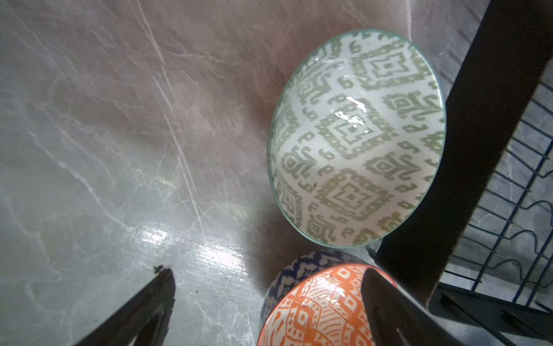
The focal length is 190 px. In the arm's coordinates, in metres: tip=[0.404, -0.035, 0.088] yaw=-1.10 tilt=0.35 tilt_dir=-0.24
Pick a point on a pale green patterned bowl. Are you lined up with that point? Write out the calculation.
Pale green patterned bowl: pixel (358, 127)
Spot straight below the gripper: (247, 215)
Error right in the picture ≈ 0.091 m
Error up in the picture ≈ 0.069 m
Picture right, in the arm's axes = (cos(yaw), sin(yaw)) = (cos(-1.10), sin(-1.10)) = (0.454, -0.891)
Picture up, in the arm's axes = (-sin(yaw), cos(yaw)) = (0.891, 0.454)
Move = error right × picture right + error up × picture up = 0.091 × (0.454, -0.891) + 0.069 × (0.891, 0.454) = (0.103, -0.050) m
New position = tip + move = (0.404, -0.035) + (0.103, -0.050) = (0.507, -0.085) m
Length of the move = √(0.103² + (-0.050)²) = 0.114 m
Lined up (within 0.02 m)? 0.114 ≥ 0.02, so no
